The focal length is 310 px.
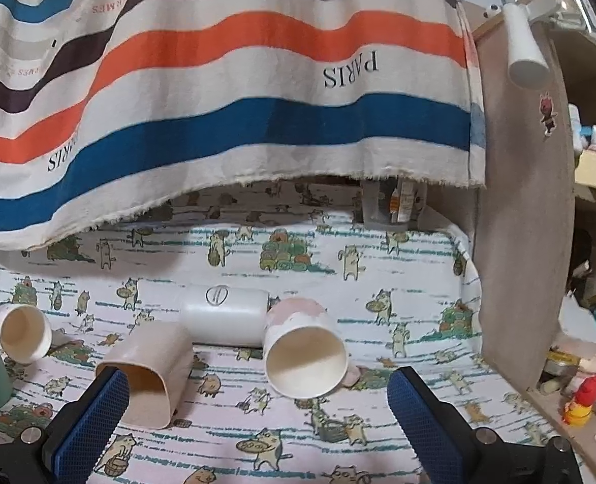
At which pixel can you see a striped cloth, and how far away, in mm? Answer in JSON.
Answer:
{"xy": [208, 76], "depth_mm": 384}

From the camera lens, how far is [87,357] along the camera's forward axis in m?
0.314

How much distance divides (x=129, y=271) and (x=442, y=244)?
50.2 centimetres

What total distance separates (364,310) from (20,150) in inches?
26.60

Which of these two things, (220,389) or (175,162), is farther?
(175,162)

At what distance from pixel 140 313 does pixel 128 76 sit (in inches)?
13.90

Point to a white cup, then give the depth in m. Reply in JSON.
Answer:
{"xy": [223, 317], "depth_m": 0.363}

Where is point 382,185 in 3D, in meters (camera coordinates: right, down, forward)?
(0.124, -0.083, 0.439)

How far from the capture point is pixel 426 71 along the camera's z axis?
1.210 feet

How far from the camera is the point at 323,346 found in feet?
1.003

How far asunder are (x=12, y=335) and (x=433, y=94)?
65.0cm

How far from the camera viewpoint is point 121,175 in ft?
1.109

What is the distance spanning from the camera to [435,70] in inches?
14.56

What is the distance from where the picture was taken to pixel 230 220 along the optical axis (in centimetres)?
50.7

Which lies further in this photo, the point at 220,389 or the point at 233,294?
the point at 233,294

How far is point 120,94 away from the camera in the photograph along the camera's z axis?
32.5 cm

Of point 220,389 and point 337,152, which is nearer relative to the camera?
point 220,389

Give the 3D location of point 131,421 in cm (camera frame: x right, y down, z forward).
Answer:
(-14.7, 15.9, 21.6)

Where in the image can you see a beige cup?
[151,371]

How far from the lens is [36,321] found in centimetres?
29.2

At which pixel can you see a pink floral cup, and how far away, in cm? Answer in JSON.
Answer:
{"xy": [302, 353], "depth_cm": 30.9}
